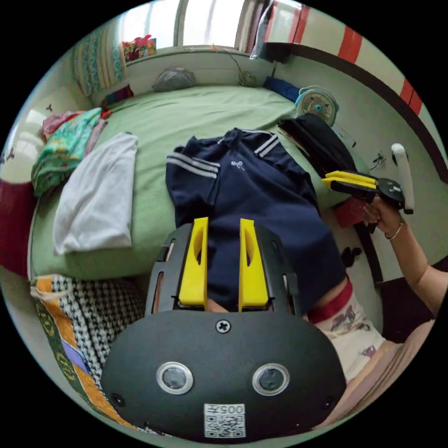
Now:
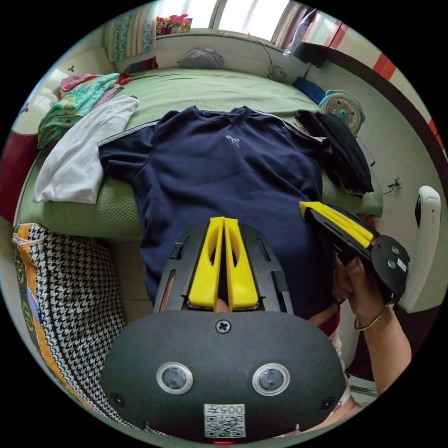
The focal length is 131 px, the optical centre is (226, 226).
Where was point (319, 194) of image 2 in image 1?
[314, 195]
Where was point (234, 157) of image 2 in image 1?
[243, 181]
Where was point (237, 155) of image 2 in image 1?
[245, 178]
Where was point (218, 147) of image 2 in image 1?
[227, 175]
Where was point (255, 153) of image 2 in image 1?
[258, 172]
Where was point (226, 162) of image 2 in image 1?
[238, 187]
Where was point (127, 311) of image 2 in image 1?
hidden
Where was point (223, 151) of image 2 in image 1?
[233, 177]
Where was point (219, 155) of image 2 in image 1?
[230, 181]
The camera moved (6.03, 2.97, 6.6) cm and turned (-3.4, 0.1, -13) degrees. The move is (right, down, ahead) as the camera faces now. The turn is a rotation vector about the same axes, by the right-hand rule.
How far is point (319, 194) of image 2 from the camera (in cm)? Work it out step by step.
Match in image 1: (314, 195)
Lens distortion: too large to triangulate
Estimated depth ≈ 32.5 cm
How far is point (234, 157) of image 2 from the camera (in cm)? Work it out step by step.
Match in image 1: (243, 181)
Lens distortion: too large to triangulate
Estimated depth ≈ 29.2 cm
